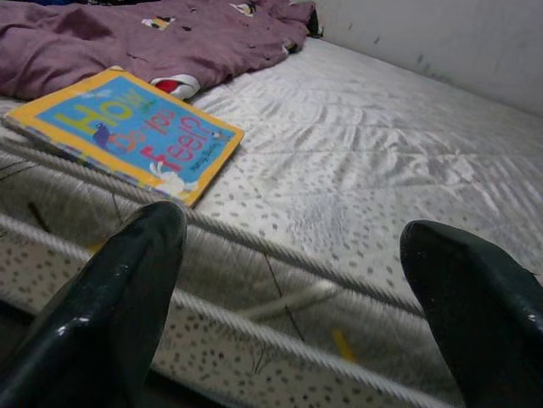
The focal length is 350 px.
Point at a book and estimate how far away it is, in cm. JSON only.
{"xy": [120, 127], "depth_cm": 35.7}
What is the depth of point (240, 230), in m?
0.300
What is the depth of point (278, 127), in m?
0.528
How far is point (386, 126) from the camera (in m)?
0.679
